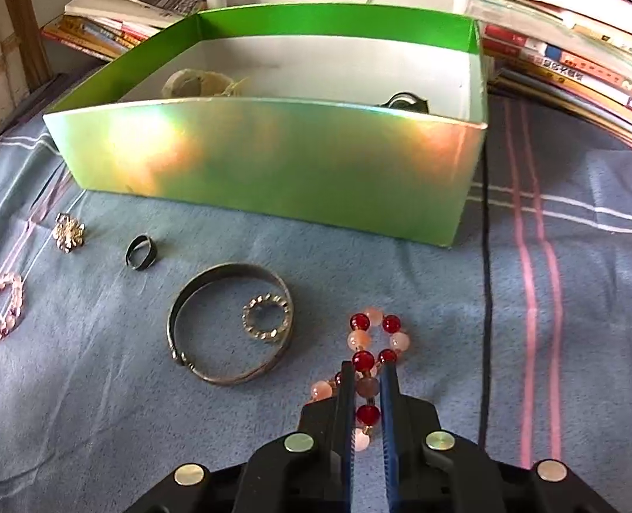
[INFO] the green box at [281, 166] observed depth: 0.17 m
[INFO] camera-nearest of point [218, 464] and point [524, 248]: point [218, 464]
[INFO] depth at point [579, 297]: 0.14 m
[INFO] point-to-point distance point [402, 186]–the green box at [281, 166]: 0.06 m
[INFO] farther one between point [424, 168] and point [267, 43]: point [267, 43]
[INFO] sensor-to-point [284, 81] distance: 0.31 m
